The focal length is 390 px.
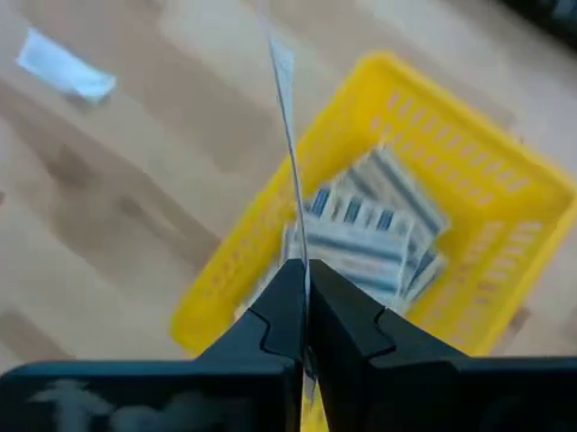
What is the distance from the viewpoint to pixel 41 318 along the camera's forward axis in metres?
0.21

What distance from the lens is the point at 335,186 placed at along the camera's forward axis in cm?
21.9

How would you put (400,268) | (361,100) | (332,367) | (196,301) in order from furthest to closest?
(400,268), (361,100), (196,301), (332,367)

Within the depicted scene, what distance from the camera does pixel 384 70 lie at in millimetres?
173

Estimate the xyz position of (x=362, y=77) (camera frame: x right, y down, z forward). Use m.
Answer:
(0.032, -0.061, 0.172)

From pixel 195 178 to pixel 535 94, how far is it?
8.04 inches

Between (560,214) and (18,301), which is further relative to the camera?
(18,301)

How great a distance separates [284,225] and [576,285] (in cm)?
16.8

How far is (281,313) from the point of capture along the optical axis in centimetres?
7.3

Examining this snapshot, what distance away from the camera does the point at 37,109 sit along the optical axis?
8.88 inches

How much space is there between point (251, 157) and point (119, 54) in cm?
10.2

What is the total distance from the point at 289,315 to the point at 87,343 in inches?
7.32

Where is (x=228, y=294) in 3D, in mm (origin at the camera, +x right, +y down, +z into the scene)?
(-30, 40, 199)

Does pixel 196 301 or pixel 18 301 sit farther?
pixel 18 301

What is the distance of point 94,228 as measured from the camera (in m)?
0.22

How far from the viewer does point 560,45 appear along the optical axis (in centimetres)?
23.5

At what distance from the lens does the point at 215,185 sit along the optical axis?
223 mm
